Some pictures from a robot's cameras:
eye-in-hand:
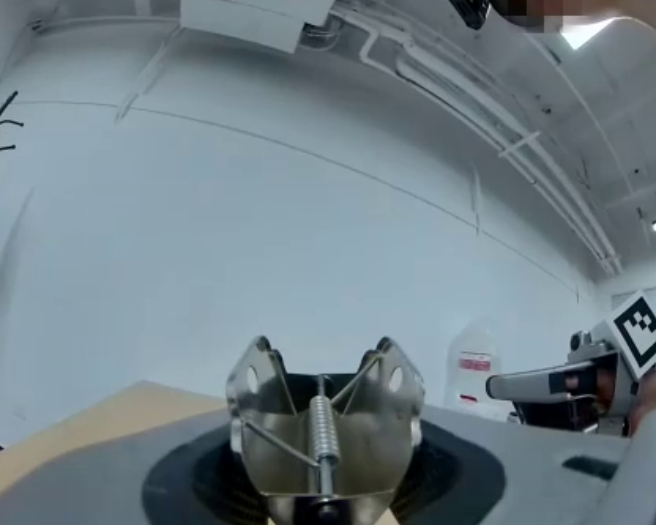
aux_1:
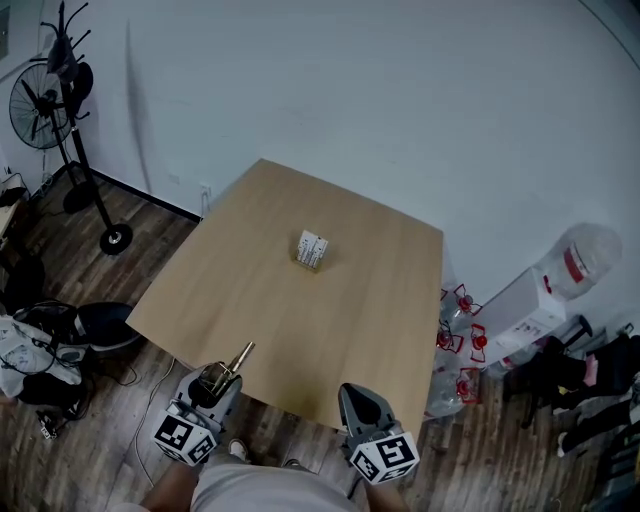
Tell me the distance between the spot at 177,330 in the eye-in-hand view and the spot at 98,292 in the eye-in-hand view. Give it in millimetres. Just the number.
423
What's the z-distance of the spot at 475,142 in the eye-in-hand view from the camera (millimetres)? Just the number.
2244
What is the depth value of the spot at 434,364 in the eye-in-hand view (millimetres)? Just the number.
1337
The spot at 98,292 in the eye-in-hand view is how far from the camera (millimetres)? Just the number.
810
